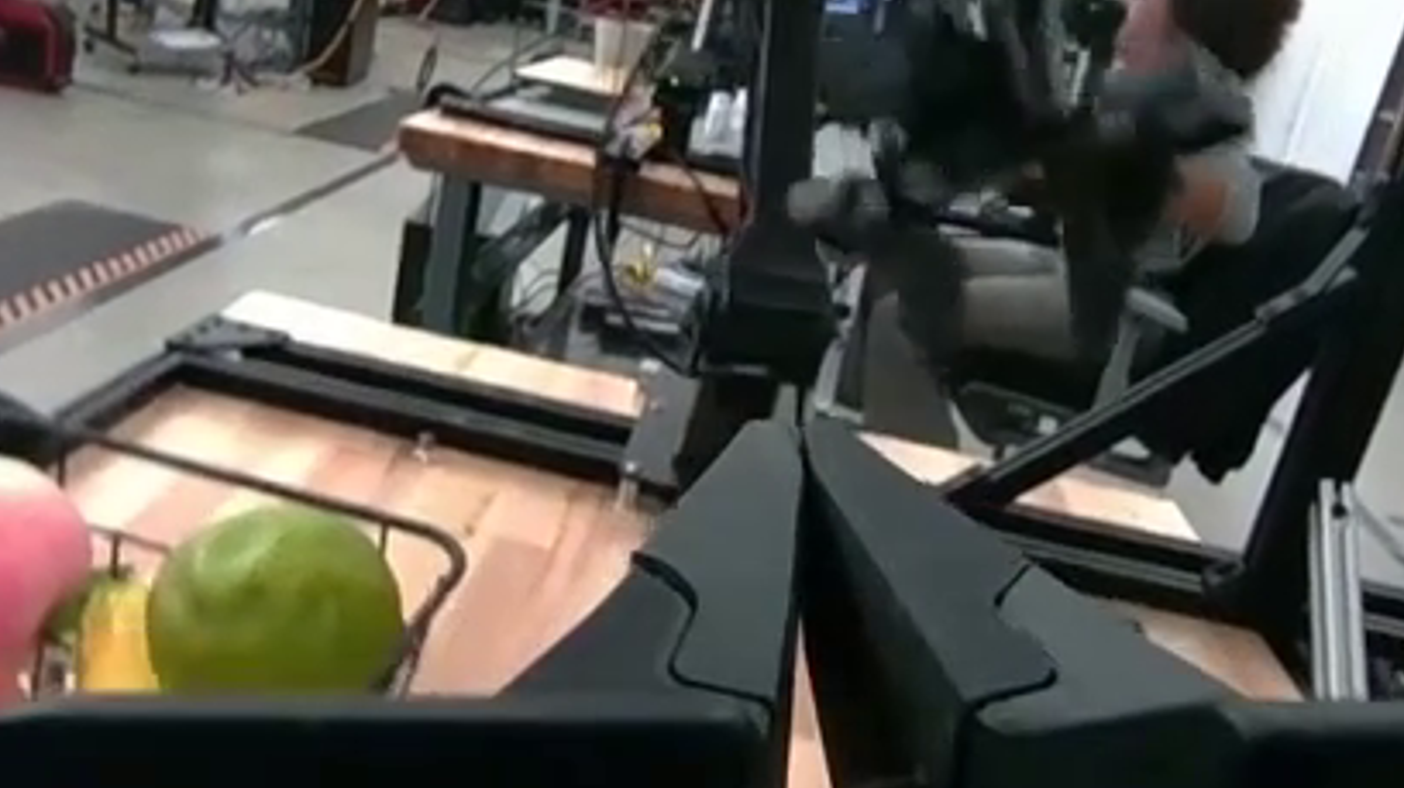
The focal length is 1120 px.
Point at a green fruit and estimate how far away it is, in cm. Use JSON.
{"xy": [273, 603], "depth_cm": 31.7}
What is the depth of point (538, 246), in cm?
242.1
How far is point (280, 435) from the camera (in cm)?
69.8
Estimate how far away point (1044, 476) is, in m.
0.691
